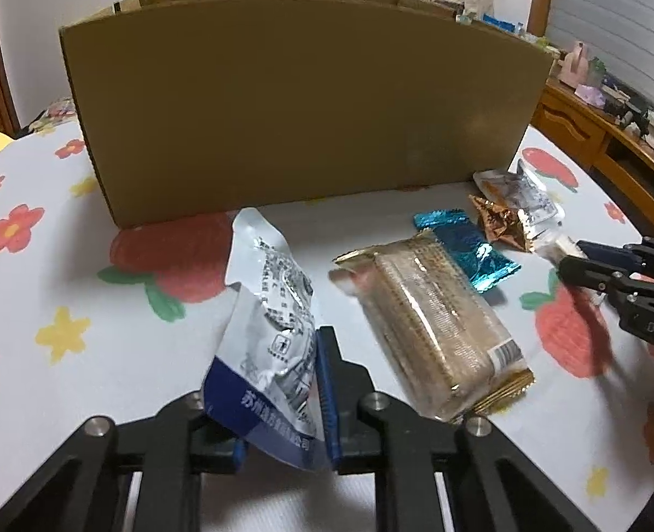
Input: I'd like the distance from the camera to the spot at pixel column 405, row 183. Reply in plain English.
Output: It's roughly 22.3 cm from the lens.
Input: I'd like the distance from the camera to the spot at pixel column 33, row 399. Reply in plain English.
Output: It's roughly 9.7 cm from the lens.
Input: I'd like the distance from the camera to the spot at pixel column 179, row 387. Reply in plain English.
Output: It's roughly 12.0 cm from the lens.
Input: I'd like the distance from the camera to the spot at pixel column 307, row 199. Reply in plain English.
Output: It's roughly 20.5 cm from the lens.
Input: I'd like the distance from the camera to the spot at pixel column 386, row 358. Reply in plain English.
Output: It's roughly 14.2 cm from the lens.
